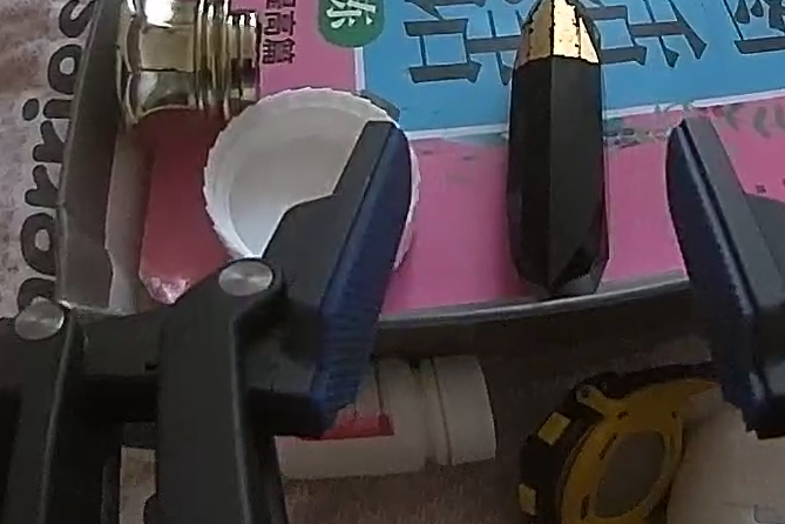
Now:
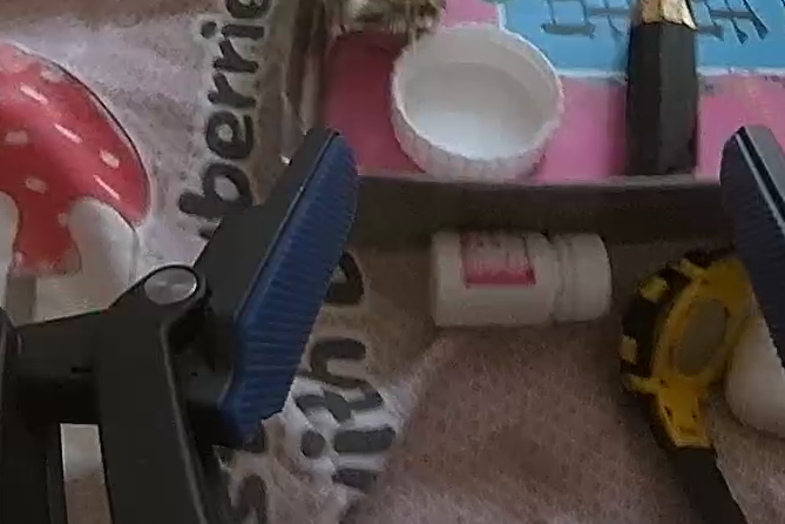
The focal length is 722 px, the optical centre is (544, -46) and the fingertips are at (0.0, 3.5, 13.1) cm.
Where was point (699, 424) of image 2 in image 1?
out of view
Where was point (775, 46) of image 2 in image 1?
[715, 65]
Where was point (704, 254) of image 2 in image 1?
[619, 378]
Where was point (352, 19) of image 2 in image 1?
[144, 100]
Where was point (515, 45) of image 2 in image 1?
[358, 110]
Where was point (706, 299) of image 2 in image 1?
[629, 433]
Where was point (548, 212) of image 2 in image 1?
[407, 334]
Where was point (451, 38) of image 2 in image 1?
[274, 110]
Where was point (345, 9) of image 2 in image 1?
[135, 89]
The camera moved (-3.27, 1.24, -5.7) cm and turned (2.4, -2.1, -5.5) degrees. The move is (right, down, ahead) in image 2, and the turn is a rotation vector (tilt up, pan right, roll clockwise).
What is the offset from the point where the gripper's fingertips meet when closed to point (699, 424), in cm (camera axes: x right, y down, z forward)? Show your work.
Match in image 1: out of view, so can't triangulate
Estimated depth ≈ 16.7 cm
Right of the camera ≈ 4.3 cm
Down from the camera ≈ 13.1 cm
Offset = (right, down, depth) - fingertips = (4.3, 13.1, 16.7) - (0.0, 3.5, 13.1) = (4.3, 9.6, 3.6) cm
Is that point where the fingertips would close? no
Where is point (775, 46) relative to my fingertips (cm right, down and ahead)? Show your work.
Match in image 1: (715, 65)
Lens distortion: small
Without the rotation = (715, 65) rotated by (-2.4, 2.1, 5.5) degrees = (731, 115)
Parallax in y = 115 - 46 = 69 px
Pixels from centre = 115 - (-46) = 161 px
Depth = (focal length * move down - pixels from centre * move ahead) / parallax = (722 * 1.24 - 161 * (-5.7)) / 69 = (895.28 - (-917.7)) / 69 = 1812.98 / 69 = 26.3 cm
Right of the camera ≈ 8.7 cm
Down from the camera ≈ 3.5 cm
Offset = (right, down, depth) - fingertips = (8.7, 3.5, 26.3) - (0.0, 3.5, 13.1) = (8.7, 0.0, 13.2) cm
Is that point where the fingertips would close? no
